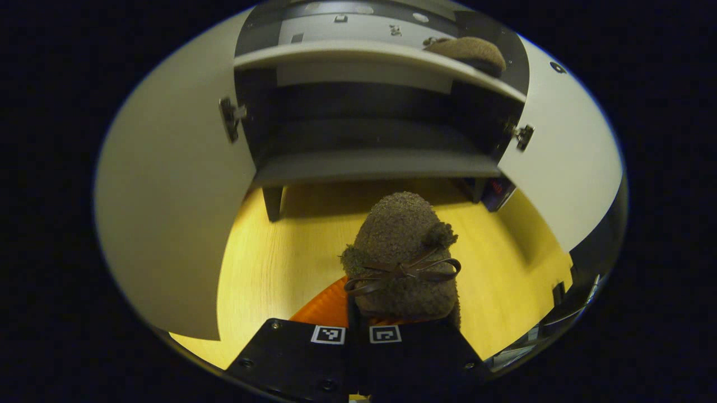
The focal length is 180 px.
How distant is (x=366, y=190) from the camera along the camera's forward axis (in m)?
0.393

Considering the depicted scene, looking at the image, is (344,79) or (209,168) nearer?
(209,168)

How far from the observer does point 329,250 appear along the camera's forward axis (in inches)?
11.50

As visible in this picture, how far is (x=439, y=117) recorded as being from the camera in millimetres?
449

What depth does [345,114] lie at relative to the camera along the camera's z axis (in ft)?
1.381

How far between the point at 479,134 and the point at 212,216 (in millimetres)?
525

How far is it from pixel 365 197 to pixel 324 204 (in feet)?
0.287

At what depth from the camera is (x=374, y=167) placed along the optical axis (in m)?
0.251

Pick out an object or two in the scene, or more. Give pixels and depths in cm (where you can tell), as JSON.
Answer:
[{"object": "wooden floor", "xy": [269, 263], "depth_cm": 26.6}, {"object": "dark bottom board", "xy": [375, 165], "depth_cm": 25.4}, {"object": "white shelf", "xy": [336, 51]}, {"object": "brown fuzzy shoe", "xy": [399, 246]}]

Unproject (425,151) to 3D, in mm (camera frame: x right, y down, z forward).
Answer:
(121, -111, 298)

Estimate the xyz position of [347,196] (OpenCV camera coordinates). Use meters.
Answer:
(-0.024, -0.020, 0.378)

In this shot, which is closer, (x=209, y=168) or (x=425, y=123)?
(x=209, y=168)

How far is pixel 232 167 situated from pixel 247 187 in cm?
5.1

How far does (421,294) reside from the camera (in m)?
0.096

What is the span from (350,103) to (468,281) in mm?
526

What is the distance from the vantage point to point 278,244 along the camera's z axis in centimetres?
29.2

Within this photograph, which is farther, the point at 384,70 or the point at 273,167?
the point at 384,70

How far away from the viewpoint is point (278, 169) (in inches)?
9.40
